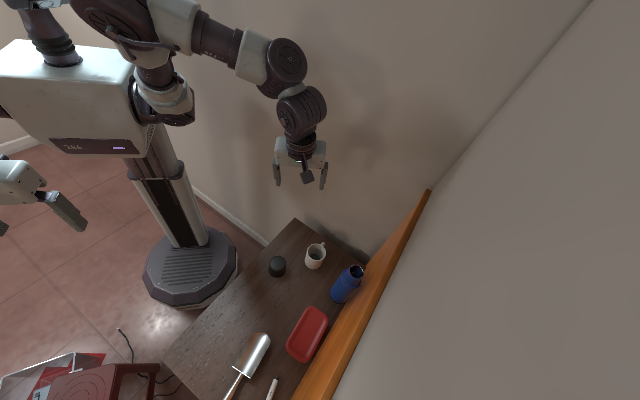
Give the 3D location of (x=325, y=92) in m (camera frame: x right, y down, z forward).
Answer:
(0.018, -0.351, 0.784)

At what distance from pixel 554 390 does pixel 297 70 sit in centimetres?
43.5

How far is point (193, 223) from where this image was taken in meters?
1.341

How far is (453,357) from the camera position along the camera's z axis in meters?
0.178

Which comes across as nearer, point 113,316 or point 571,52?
point 571,52

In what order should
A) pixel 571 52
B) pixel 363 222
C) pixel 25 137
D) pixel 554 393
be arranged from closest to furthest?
1. pixel 554 393
2. pixel 571 52
3. pixel 363 222
4. pixel 25 137

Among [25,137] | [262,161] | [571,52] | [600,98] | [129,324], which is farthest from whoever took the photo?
[25,137]

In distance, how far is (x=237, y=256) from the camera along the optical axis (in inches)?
71.73

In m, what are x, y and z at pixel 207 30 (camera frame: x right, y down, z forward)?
(-0.165, -0.248, 0.352)

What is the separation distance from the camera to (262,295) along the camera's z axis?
37.30 inches

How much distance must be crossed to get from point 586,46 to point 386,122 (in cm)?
44.7

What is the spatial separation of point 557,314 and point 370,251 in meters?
1.074

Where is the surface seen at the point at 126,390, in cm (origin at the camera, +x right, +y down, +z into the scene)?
(-102.6, 101.1, 127.2)

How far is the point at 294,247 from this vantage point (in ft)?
3.604

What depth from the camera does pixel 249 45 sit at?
364 mm

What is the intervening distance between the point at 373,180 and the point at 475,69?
0.444m

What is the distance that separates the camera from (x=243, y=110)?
1.070 m

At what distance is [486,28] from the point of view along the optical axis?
0.488 meters

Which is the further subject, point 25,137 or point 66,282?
point 25,137

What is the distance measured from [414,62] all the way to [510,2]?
7.56 inches

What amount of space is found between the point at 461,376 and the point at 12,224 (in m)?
2.701

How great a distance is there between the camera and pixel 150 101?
0.563 metres

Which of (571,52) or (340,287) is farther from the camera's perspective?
(340,287)
